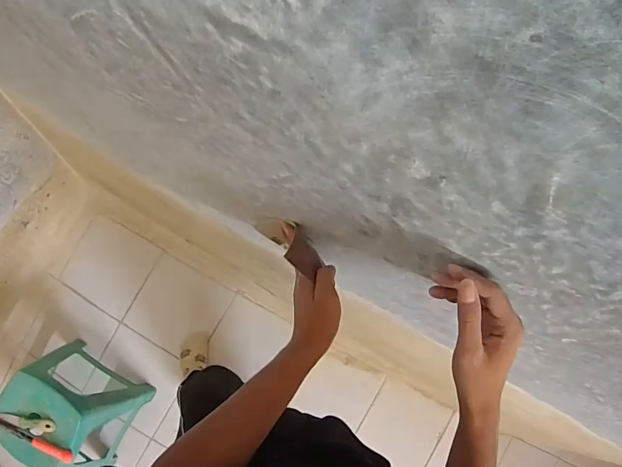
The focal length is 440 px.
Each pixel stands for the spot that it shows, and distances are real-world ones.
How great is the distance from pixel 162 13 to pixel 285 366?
0.39m

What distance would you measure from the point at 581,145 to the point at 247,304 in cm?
140.5

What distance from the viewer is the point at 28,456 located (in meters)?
0.88

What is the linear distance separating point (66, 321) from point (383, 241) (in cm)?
141.4

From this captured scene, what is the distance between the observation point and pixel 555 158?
20.1 centimetres

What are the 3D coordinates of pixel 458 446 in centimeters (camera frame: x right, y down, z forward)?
(15.6, 21.1, 39.3)

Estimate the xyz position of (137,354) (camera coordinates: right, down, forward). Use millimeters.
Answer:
(-598, 426, 1416)

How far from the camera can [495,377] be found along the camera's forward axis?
35.9 centimetres

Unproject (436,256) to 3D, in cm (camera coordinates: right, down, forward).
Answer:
(11.8, 2.1, 40.1)

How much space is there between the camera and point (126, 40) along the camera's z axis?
324mm

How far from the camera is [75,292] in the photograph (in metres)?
1.45

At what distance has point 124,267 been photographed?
1461 mm

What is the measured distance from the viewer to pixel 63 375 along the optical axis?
1.33m

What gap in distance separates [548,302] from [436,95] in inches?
9.49

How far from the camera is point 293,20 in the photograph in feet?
0.71

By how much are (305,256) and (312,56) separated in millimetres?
326

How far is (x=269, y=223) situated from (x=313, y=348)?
191mm

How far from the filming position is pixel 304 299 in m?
0.54
